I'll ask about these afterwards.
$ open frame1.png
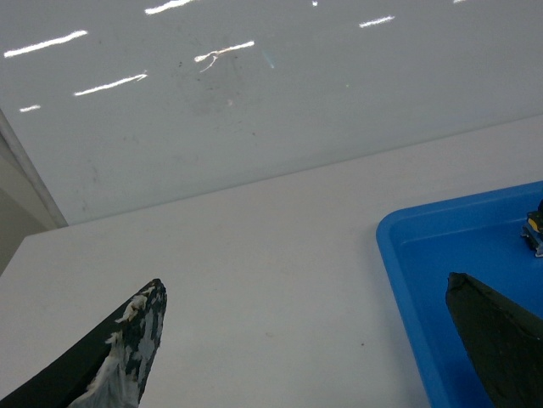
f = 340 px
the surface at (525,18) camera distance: 0.432 m.
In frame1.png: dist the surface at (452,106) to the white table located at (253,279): 0.372 m.
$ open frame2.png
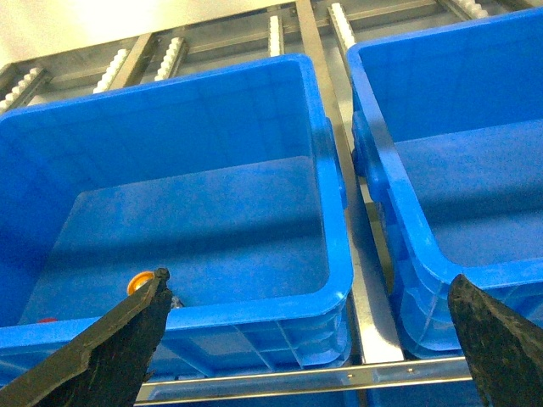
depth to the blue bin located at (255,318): 0.209 m.
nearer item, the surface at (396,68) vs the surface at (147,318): The surface at (147,318).
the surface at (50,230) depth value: 0.508 m.
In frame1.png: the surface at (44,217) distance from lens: 0.584 m.
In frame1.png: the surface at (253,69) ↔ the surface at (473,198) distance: 0.318 m.
